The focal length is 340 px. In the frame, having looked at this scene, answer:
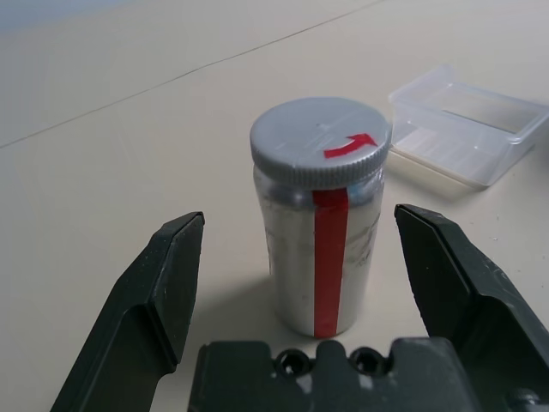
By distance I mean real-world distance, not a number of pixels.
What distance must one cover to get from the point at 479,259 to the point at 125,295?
87 mm

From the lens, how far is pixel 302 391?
55 mm

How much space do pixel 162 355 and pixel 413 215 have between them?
85 mm

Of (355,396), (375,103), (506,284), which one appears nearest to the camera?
(355,396)

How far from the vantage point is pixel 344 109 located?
0.435 feet

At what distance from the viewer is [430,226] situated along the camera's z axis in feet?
0.325

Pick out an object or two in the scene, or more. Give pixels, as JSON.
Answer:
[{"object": "capped bottle", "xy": [319, 249]}]

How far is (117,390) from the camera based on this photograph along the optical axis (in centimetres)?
7.1

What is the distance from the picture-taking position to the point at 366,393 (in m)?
0.055

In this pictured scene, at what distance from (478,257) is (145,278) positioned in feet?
0.277

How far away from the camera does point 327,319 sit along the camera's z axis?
17.6 cm

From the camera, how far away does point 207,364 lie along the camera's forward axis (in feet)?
0.198

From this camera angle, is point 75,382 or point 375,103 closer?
point 75,382

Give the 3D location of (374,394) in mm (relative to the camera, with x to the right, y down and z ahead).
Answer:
(16, 30, 55)

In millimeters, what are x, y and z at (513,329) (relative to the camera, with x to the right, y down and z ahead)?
(50, 25, 71)

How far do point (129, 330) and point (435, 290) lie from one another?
8.0 centimetres

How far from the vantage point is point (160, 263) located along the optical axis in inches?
3.50

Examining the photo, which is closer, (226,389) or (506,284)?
(226,389)
